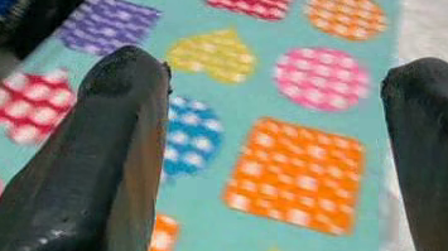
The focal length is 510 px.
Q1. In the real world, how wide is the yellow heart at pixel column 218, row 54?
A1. around 11.6 cm

